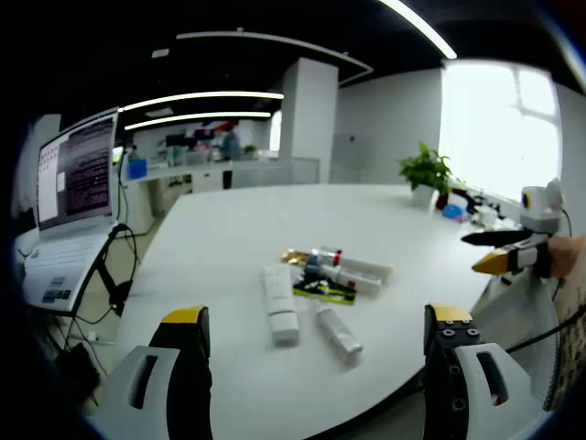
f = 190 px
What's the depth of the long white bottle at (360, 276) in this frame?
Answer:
about 13.8 in
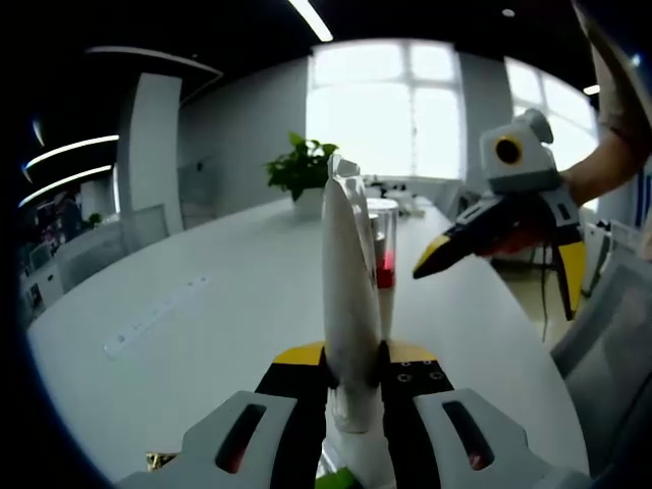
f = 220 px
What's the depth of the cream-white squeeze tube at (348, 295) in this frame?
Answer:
about 3.0 in
